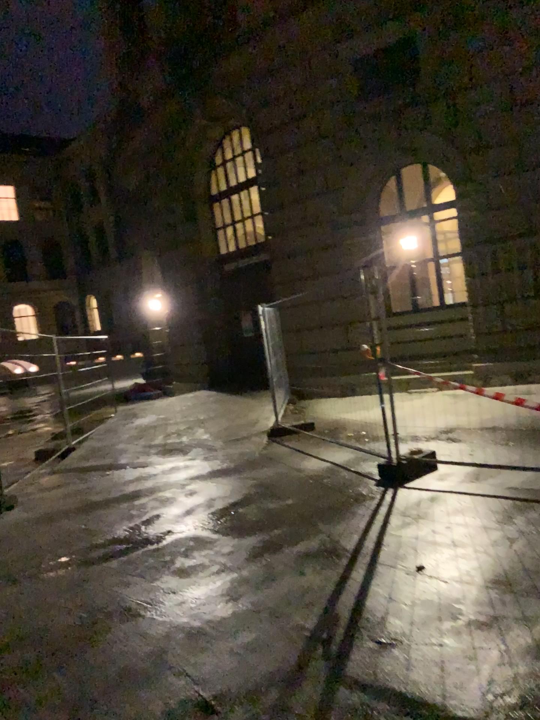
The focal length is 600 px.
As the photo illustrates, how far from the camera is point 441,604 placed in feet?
9.94

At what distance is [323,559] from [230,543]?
0.78 m

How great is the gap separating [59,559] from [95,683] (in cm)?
189

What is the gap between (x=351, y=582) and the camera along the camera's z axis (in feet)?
11.2

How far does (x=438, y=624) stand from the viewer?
112 inches

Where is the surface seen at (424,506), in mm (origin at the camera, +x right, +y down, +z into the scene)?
(1189, 1175, 4574)

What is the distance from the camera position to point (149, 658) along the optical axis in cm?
285

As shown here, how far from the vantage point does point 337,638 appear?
2.82m

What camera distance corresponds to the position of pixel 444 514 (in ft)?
14.2

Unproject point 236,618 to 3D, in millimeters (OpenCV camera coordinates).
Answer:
(-169, 1387, 3121)

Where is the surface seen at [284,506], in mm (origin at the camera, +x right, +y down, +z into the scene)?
(128, 1281, 4988)

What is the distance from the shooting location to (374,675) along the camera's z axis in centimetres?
249

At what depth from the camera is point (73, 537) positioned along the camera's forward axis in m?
4.93

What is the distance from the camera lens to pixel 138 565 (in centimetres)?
408
